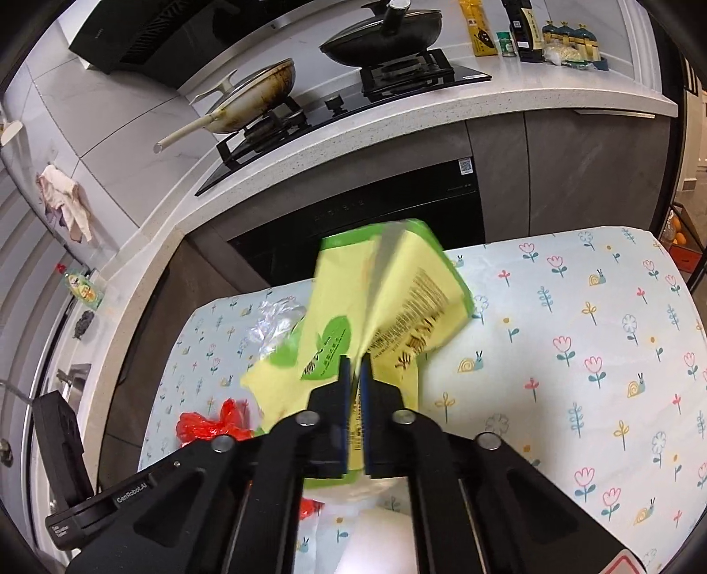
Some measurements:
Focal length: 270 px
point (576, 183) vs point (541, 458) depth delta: 30.0 centimetres.
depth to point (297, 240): 62.5 centimetres.
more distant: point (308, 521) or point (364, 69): Point (364, 69).
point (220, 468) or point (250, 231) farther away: Point (250, 231).
